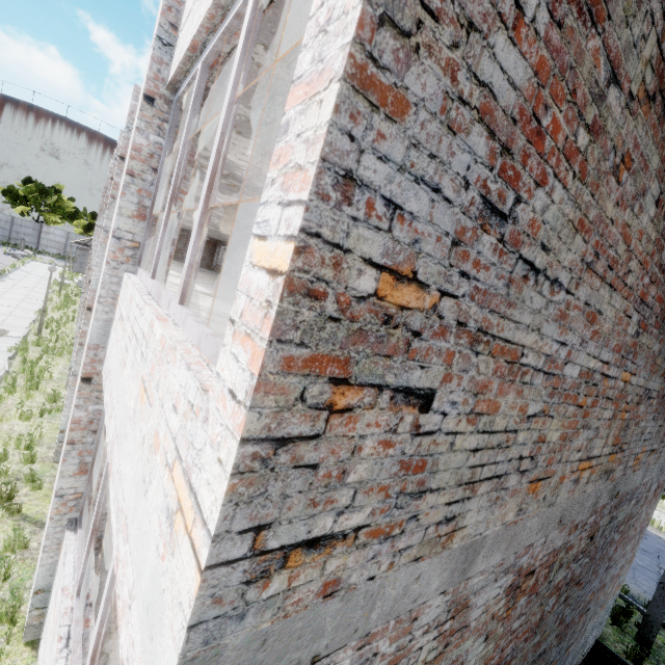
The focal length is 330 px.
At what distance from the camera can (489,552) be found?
2191 millimetres

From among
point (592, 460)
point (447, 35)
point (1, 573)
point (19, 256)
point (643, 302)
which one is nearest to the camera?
point (447, 35)

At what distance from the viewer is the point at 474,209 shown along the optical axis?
1.19 m

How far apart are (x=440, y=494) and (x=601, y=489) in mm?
3351

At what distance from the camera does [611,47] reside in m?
1.43

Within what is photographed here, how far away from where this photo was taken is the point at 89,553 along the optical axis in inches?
139

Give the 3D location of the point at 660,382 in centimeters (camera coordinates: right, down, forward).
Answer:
(396, 61, 402)

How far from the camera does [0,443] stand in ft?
27.1

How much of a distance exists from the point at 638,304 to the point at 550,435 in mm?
1387

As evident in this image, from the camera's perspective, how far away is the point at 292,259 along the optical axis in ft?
2.75

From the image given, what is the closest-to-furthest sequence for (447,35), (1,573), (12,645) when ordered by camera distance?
(447,35), (12,645), (1,573)

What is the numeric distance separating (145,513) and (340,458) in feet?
3.31

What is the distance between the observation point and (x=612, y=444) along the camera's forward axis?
341 cm

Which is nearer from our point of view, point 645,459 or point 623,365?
point 623,365

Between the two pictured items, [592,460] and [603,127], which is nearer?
[603,127]

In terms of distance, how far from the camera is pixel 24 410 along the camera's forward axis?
927cm

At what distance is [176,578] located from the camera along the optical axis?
1079mm

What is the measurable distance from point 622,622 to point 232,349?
1259 centimetres

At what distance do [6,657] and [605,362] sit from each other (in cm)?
778

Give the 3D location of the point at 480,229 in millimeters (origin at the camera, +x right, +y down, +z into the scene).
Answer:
(554, -387, 1243)

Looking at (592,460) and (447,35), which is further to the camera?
(592,460)

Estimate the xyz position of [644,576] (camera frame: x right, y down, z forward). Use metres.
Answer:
(10.29, 8.03, 10.95)

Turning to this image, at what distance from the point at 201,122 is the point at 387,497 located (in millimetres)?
4818
